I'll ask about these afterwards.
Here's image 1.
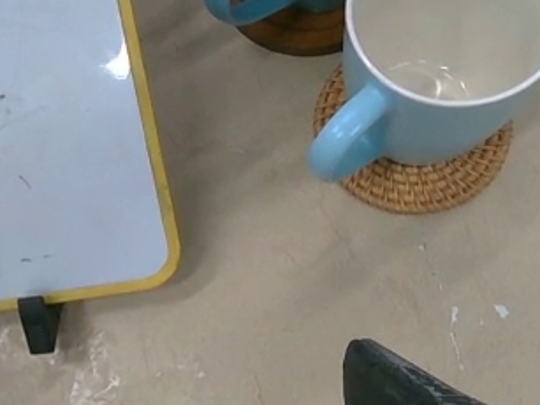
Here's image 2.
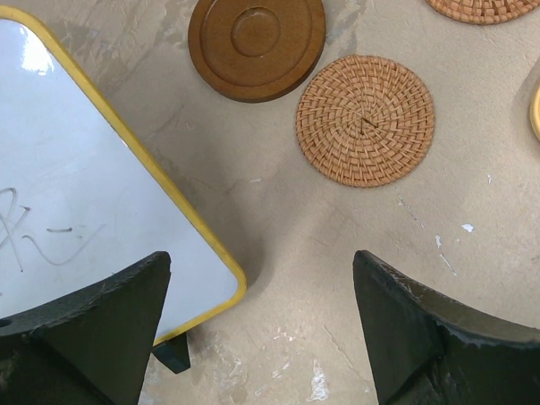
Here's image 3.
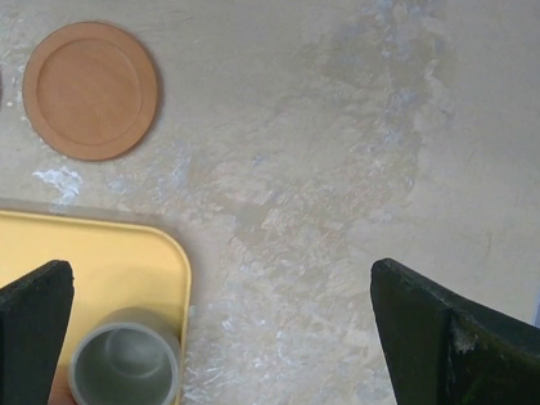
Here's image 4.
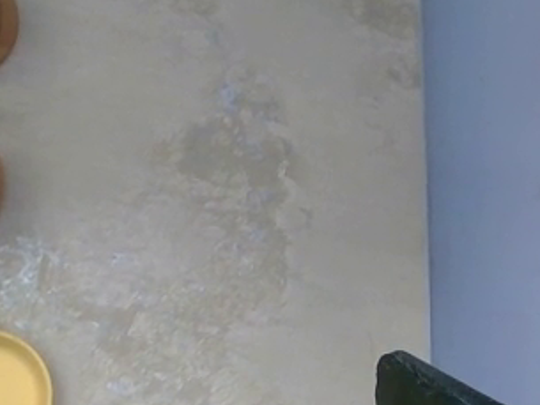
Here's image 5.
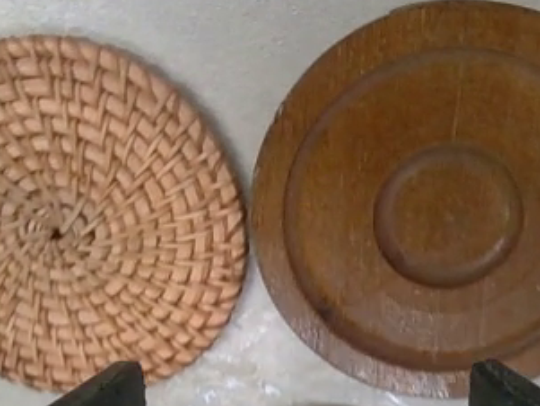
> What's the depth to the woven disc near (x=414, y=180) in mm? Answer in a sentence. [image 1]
The camera is 365 mm from the woven disc near (x=414, y=180).
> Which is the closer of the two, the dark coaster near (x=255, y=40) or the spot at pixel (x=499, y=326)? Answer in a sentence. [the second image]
The spot at pixel (x=499, y=326) is in front.
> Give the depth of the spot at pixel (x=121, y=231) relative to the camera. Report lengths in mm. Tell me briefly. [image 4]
About 417 mm.
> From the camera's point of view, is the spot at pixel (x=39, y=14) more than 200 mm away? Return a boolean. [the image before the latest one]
true
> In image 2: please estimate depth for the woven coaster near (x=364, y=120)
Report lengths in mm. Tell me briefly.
Approximately 251 mm.
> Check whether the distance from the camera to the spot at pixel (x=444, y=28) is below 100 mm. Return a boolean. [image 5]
false
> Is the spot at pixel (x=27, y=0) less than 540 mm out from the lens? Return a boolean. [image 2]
true
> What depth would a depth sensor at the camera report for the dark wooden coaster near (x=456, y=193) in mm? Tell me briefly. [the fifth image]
Roughly 191 mm from the viewpoint.
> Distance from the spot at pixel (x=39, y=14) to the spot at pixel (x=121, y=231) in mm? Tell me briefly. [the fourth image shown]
Roughly 151 mm in a straight line.
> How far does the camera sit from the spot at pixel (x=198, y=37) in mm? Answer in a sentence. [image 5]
The spot at pixel (x=198, y=37) sits about 196 mm away.
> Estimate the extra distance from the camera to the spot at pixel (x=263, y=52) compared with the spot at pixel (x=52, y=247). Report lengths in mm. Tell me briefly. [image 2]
55 mm behind.
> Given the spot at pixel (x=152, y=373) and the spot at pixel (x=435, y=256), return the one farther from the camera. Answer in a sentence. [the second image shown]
The spot at pixel (x=152, y=373) is the more distant one.
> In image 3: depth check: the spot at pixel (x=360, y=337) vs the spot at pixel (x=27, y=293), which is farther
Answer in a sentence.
The farther one is the spot at pixel (x=360, y=337).
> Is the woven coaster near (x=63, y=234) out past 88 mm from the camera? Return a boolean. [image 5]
true
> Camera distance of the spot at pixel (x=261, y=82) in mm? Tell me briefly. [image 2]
266 mm or so.
